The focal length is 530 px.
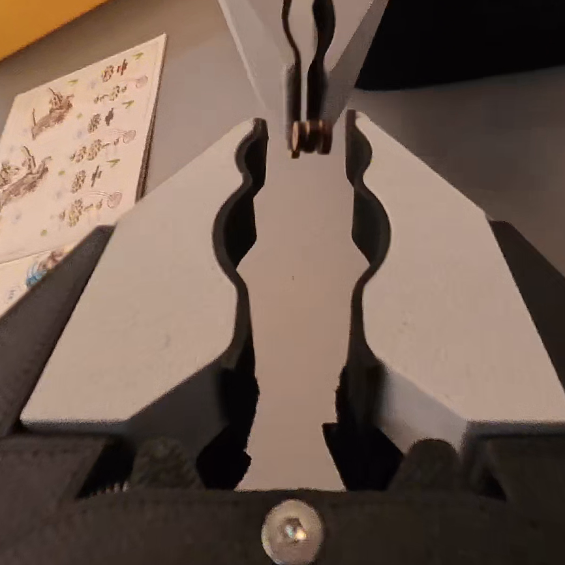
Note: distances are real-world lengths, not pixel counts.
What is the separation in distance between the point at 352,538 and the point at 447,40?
215mm

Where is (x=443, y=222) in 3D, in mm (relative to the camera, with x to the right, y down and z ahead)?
(29, -11, 93)

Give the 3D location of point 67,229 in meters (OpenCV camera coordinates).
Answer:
(-0.122, -0.034, 0.307)

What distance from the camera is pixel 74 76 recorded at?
0.374 m

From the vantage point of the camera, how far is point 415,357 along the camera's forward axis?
74 mm

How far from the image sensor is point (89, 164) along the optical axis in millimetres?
322

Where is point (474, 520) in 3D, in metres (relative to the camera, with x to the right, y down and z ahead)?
(0.019, 0.022, 0.056)

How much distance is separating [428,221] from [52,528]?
2.70 inches

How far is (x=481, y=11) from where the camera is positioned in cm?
20.9

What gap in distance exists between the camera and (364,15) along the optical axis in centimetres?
15.0

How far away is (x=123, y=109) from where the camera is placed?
331 mm

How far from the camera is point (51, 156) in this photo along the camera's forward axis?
346 millimetres

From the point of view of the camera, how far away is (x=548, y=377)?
7.1 centimetres

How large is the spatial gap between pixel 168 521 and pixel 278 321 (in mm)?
170

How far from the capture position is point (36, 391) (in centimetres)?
7.4
